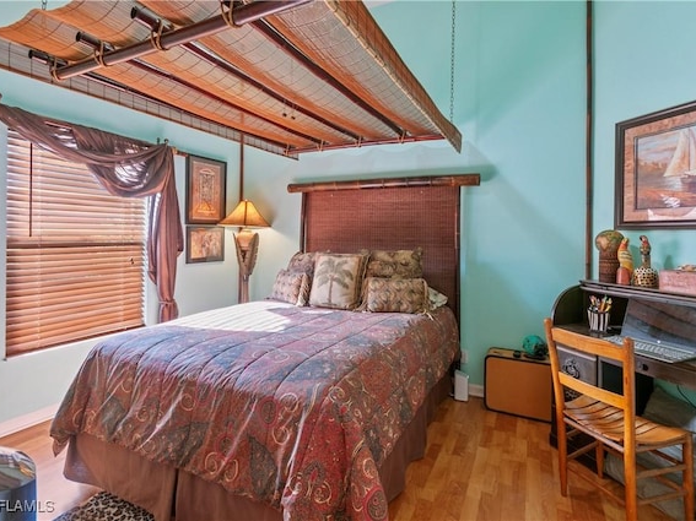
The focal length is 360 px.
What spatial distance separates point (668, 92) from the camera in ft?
7.14

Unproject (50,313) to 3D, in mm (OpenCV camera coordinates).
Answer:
(-2269, 404, 2853)

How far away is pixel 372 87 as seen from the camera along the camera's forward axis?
83.8 inches

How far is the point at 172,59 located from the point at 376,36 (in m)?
1.08

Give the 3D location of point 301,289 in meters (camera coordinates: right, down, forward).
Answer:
(-0.41, 0.26, 3.24)

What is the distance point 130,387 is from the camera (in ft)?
5.85

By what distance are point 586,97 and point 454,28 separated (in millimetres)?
1349

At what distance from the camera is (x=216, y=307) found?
168 inches

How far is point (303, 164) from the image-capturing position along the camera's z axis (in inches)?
161

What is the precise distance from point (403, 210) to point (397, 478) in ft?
7.61

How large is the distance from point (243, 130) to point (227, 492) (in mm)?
2507

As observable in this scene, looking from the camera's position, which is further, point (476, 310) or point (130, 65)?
point (476, 310)

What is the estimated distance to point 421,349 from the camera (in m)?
2.34

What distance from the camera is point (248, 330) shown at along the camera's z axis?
2226 millimetres

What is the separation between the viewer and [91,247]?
122 inches

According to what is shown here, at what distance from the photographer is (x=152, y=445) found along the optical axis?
1635 millimetres

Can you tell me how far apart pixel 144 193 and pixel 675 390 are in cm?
418

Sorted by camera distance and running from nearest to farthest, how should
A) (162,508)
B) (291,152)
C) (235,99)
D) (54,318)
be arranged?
(162,508), (235,99), (54,318), (291,152)

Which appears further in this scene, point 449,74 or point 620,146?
point 449,74

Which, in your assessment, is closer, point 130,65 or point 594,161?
point 130,65

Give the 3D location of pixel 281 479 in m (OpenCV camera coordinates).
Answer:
(-0.24, 0.81, 1.35)

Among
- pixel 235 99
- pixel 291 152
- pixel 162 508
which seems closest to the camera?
pixel 162 508

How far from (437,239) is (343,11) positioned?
2.41 meters
